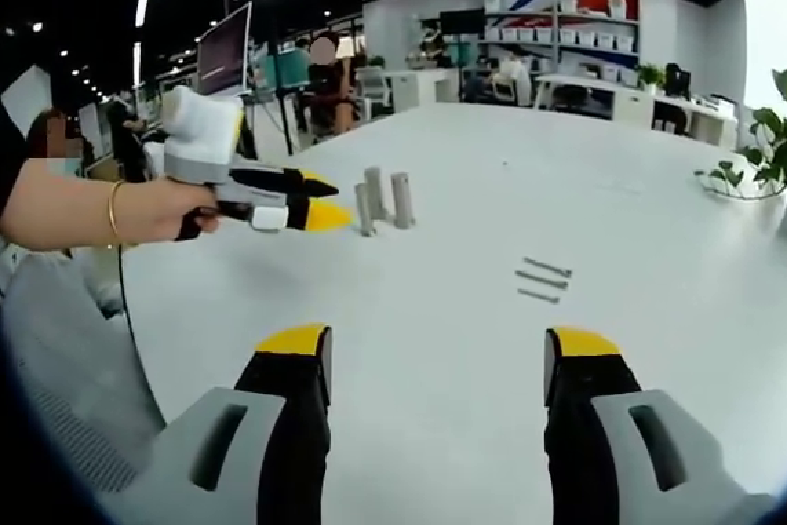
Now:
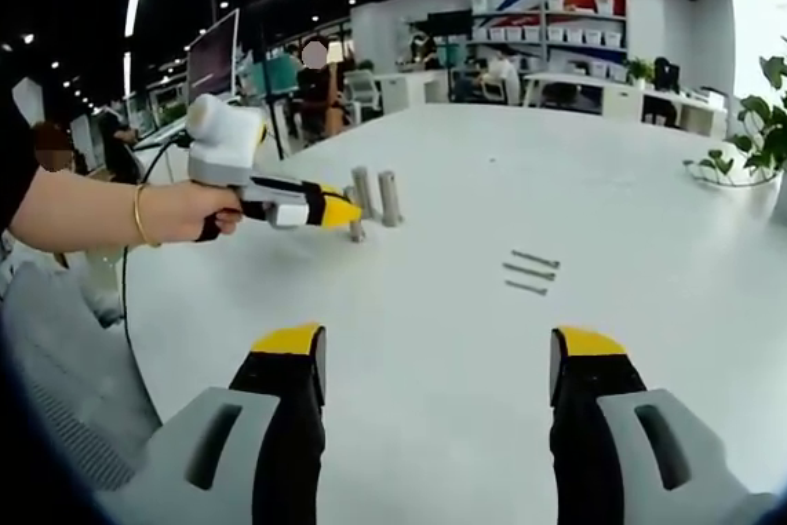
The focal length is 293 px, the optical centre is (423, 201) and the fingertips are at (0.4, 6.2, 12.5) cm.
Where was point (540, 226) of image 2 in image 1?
[552, 233]
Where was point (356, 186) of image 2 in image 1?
[368, 186]
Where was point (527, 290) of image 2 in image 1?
[539, 298]
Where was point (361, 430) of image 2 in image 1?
[365, 430]
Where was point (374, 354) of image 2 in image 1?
[382, 356]
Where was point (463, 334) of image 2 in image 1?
[474, 340]
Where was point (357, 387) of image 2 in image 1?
[361, 387]
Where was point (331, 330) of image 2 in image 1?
[336, 329]
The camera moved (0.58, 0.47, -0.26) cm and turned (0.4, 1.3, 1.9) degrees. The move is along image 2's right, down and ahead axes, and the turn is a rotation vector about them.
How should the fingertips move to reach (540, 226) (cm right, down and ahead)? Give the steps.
Same point in image 1: (552, 233)
Lens distortion: small
Corrected for the turn = (552, 233) rotated by (-0.4, -1.3, -1.9) degrees = (545, 231)
Disparity in x = 545 - 540 = 5 px, too small to triangulate
Estimated depth ≈ 32.1 cm
Right of the camera ≈ 13.6 cm
Down from the camera ≈ 3.0 cm
From the fingertips = (right, down, depth) - fingertips = (13.6, 3.0, 32.1) - (0.4, 6.2, 12.5) = (13.2, -3.2, 19.6) cm
Would the fingertips close on that exact spot? no
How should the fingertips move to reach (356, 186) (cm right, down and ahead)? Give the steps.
Same point in image 1: (368, 186)
Lens distortion: small
Corrected for the turn = (368, 186) rotated by (-0.4, -1.3, -1.9) degrees = (361, 190)
Disparity in x = 361 - 356 = 5 px, too small to triangulate
Estimated depth ≈ 35.5 cm
Right of the camera ≈ -8.4 cm
Down from the camera ≈ -1.8 cm
From the fingertips = (right, down, depth) - fingertips = (-8.4, -1.8, 35.5) - (0.4, 6.2, 12.5) = (-8.8, -8.0, 23.0) cm
Would the fingertips close on that exact spot? no
